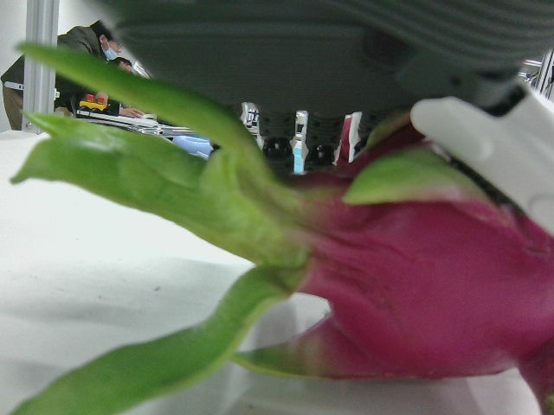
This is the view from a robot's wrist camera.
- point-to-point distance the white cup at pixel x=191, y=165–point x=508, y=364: not in the image
